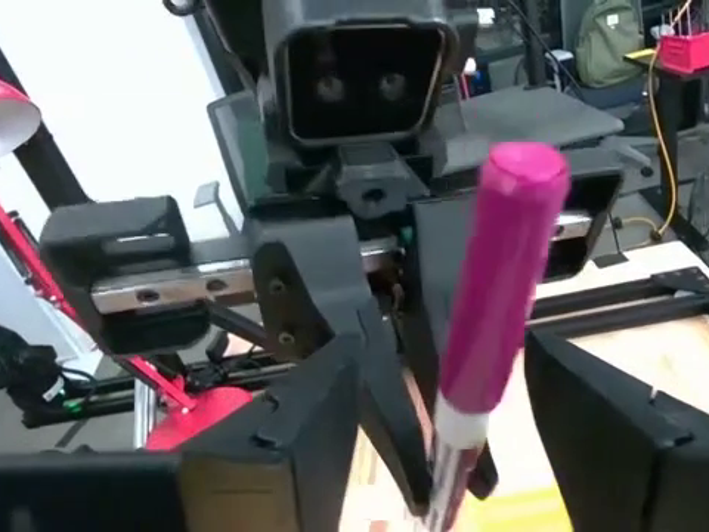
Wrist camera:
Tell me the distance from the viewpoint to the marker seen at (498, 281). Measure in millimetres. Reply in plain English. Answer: It's about 68 mm away.
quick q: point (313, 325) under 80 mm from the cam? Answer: No.
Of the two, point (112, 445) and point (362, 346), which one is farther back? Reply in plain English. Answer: Point (112, 445), I'd say.
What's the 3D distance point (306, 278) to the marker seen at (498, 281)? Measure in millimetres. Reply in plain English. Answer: About 73 mm, straight-line.
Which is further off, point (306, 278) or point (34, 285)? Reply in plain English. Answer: Point (34, 285), I'd say.
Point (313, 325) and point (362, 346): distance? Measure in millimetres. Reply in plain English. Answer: approx 21 mm
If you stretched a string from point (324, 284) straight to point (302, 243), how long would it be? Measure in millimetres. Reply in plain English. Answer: Roughly 13 mm in a straight line.
